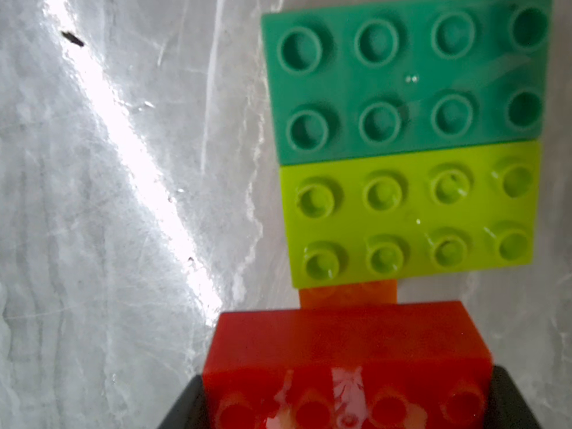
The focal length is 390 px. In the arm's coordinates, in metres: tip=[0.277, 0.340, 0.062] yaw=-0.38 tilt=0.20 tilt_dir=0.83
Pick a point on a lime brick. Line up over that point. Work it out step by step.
Lime brick: pixel (409, 214)
Going straight down, the gripper lands at: (321, 398)
Error right in the picture ≈ 0.023 m
Error up in the picture ≈ 0.039 m
Picture right, in the arm's axes = (cos(yaw), sin(yaw)) = (cos(-0.38), sin(-0.38)) = (0.929, -0.371)
Picture up, in the arm's axes = (-sin(yaw), cos(yaw)) = (0.371, 0.929)
Move = error right × picture right + error up × picture up = 0.023 × (0.929, -0.371) + 0.039 × (0.371, 0.929) = (0.036, 0.028) m
Goal = tip + move = (0.277, 0.340) + (0.036, 0.028) = (0.313, 0.368) m
Length of the move = √(0.036² + 0.028²) = 0.046 m
Lined up before moving (within 0.02 m)? 0.046 ≥ 0.02, so no
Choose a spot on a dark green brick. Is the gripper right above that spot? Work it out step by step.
Dark green brick: pixel (406, 75)
Going straight down, the gripper lands at: (321, 398)
Error right in the picture ≈ 0.019 m
Error up in the picture ≈ 0.070 m
Picture right, in the arm's axes = (cos(yaw), sin(yaw)) = (cos(-0.38), sin(-0.38)) = (0.929, -0.371)
Picture up, in the arm's axes = (-sin(yaw), cos(yaw)) = (0.371, 0.929)
Move = error right × picture right + error up × picture up = 0.019 × (0.929, -0.371) + 0.070 × (0.371, 0.929) = (0.044, 0.058) m
Goal = tip + move = (0.277, 0.340) + (0.044, 0.058) = (0.321, 0.398) m
Length of the move = √(0.044² + 0.058²) = 0.073 m
Lined up (within 0.02 m)? 0.073 ≥ 0.02, so no
